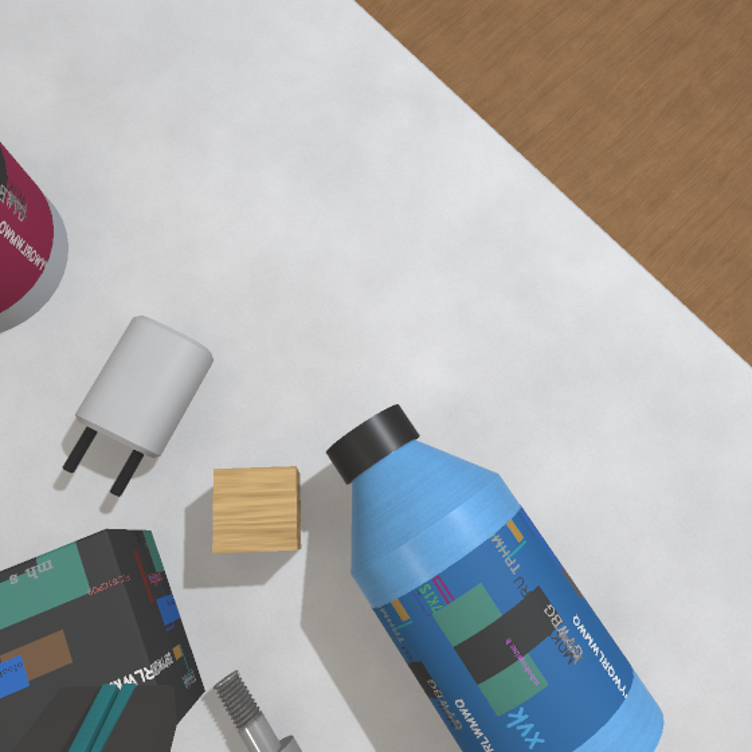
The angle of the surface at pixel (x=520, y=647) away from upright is 90°.
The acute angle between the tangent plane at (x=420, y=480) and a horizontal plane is 35°.
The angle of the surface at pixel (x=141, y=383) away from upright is 90°.
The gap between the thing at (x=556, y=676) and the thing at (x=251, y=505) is 0.4 in.
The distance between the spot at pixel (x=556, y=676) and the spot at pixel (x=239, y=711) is 4.2 in.
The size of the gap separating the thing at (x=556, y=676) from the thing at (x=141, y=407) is 2.2 in.
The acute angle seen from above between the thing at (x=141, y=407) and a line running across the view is 64°.
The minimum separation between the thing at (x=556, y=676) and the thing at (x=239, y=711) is 1.9 in.
